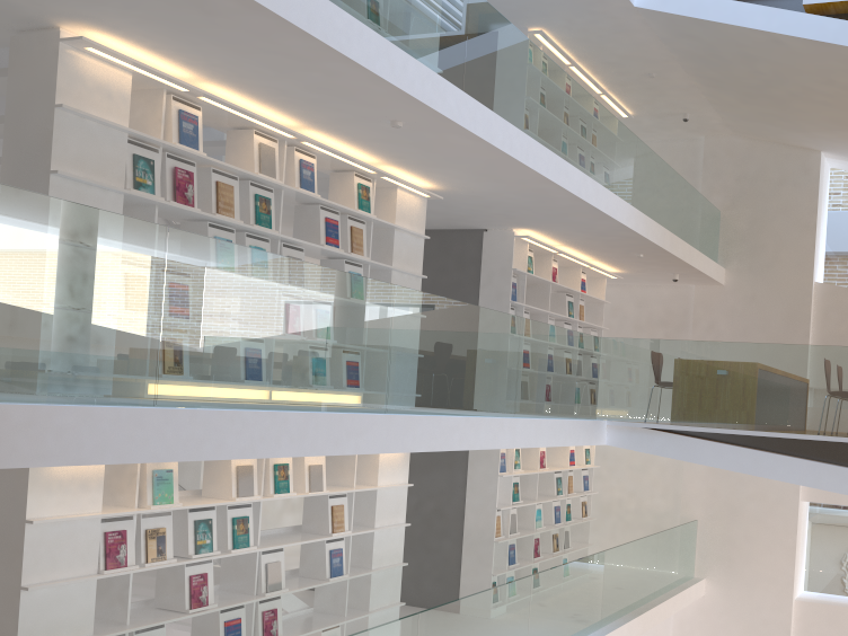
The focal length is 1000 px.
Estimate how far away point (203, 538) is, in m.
6.082
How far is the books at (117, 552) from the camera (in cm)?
546.8
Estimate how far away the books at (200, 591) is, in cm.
608.8
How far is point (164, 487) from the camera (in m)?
5.743
